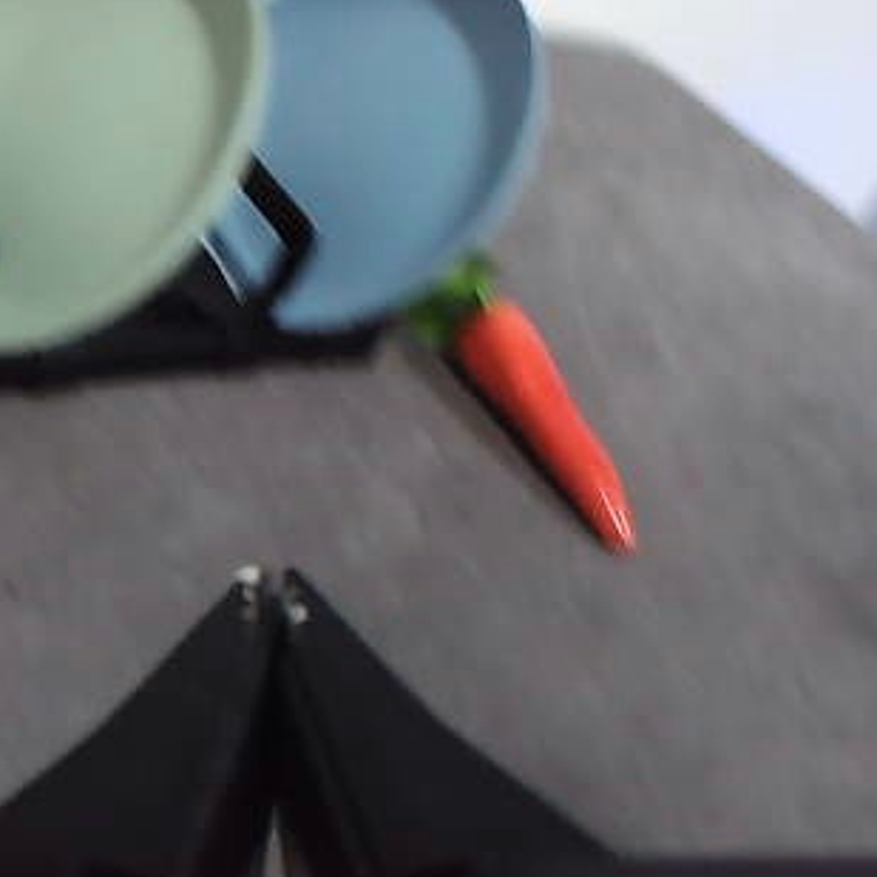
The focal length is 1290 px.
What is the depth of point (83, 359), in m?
0.538
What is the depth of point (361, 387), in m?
0.618
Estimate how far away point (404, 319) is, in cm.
67.7
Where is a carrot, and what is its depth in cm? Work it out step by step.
Location: (498, 344)
Edge pixels: (472, 313), (632, 519)
Size in the image = sqrt((632 - 472)**2 + (519 - 313)**2) = 261 px
Actual size ~ 13.1 cm
Distance from the camera = focal length * actual size / size in the image = 1290 * 13.1 / 261 = 64.7 cm
